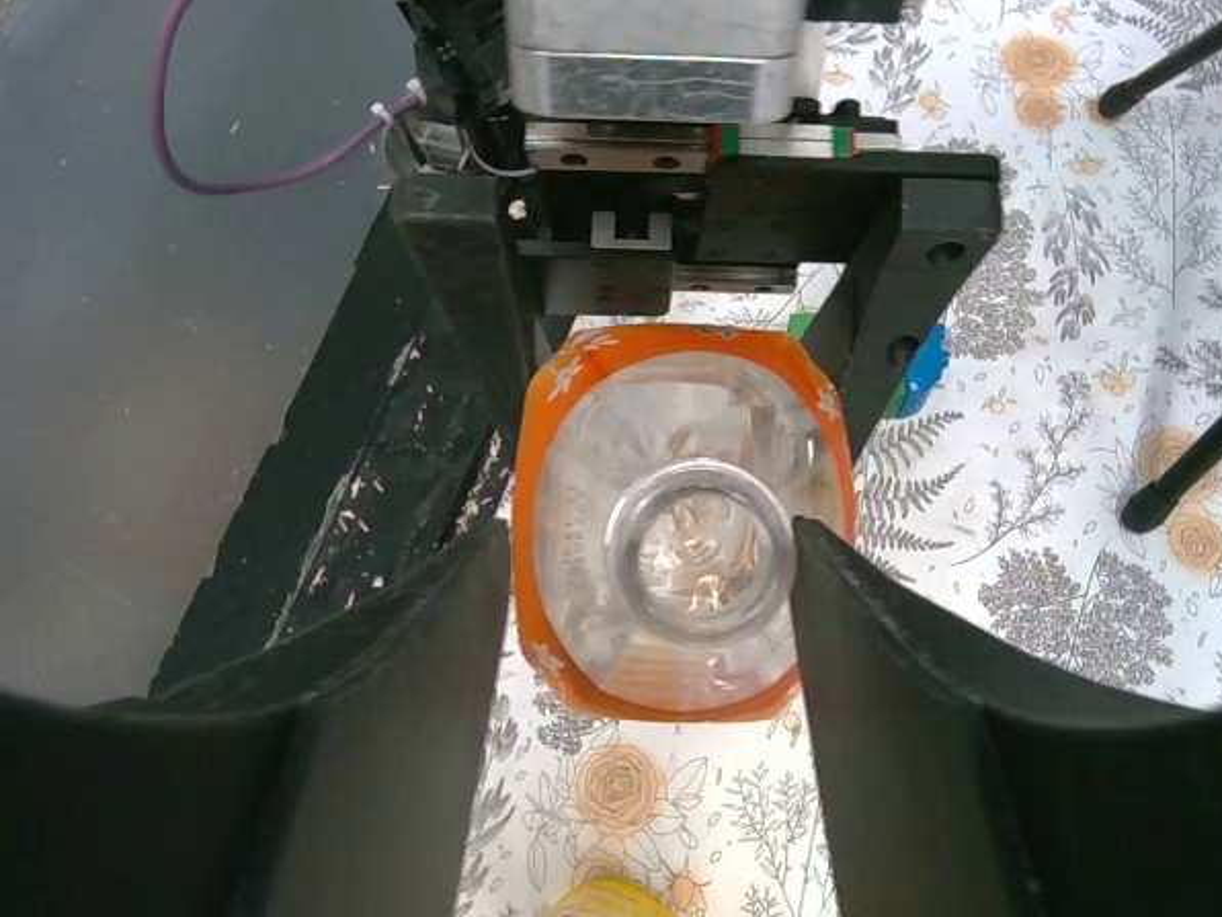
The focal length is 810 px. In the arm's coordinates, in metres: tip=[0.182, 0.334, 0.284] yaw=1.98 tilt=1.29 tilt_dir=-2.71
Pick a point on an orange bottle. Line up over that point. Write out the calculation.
Orange bottle: pixel (677, 444)
Going straight down, the gripper lands at: (653, 553)
Gap right in the image ~ 0.005 m
Gap up in the image ~ 0.023 m
Image right, in the arm's axes = (cos(yaw), sin(yaw)) = (cos(1.98), sin(1.98)) = (-0.398, 0.917)
Image up, in the arm's axes = (-sin(yaw), cos(yaw)) = (-0.917, -0.398)
Move = gap right * image right + gap up * image up = 0.005 * (-0.398, 0.917) + 0.023 * (-0.917, -0.398) = (-0.023, -0.005) m
New position = tip + move = (0.182, 0.334) + (-0.023, -0.005) = (0.159, 0.329) m
Distance to move = sqrt((-0.023)**2 + (-0.005)**2) = 0.024 m
Lined up before moving (within 0.02 m)? 0.024 >= 0.02, so no
